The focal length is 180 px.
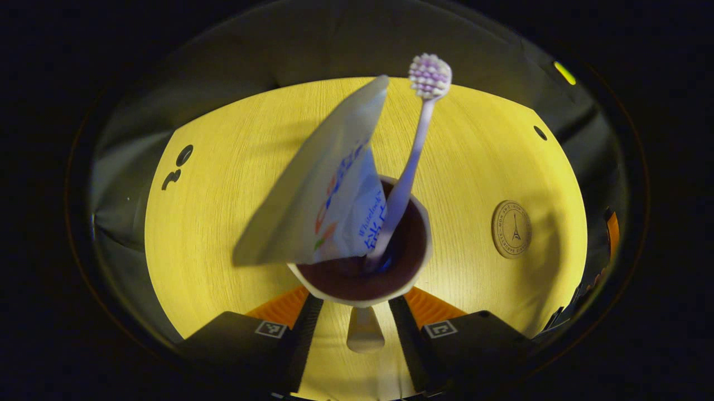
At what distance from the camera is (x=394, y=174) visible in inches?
7.59

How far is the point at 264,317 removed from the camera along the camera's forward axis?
69mm

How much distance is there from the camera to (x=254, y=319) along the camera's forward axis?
0.060 metres

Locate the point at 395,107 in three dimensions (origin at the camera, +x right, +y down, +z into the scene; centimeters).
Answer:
(5.8, -16.2, 22.3)

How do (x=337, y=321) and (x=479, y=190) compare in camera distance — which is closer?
(x=337, y=321)

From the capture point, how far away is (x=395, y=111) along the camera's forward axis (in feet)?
0.721

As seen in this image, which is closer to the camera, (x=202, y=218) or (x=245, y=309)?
(x=245, y=309)

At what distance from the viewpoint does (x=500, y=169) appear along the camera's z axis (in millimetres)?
195

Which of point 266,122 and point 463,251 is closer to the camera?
point 463,251

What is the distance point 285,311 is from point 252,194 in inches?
6.20

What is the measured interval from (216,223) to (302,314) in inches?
7.11

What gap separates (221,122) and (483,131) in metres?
0.457

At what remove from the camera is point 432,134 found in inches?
8.15

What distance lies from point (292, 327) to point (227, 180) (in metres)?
0.216

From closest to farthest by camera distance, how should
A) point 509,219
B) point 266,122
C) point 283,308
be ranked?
point 283,308 < point 509,219 < point 266,122

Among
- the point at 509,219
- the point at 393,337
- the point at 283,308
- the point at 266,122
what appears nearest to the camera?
the point at 283,308

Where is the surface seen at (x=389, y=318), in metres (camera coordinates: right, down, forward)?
(0.035, 0.137, 0.149)

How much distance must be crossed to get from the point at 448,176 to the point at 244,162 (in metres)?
0.258

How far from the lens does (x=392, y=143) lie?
204 millimetres

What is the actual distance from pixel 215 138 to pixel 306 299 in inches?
12.11

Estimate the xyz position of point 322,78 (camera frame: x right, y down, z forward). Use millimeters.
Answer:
(-61, -259, 245)

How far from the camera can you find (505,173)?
193 mm

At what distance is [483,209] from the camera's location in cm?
17.9
